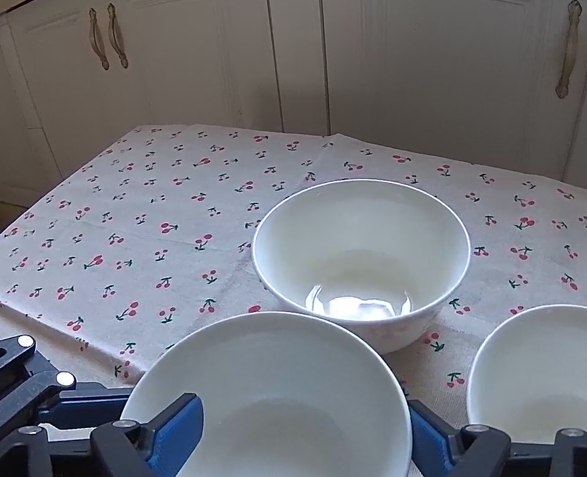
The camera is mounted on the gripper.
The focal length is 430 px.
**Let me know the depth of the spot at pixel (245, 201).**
35.2 centimeters

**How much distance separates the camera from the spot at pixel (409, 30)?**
53.7 centimeters

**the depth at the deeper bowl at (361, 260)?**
26.6 centimeters

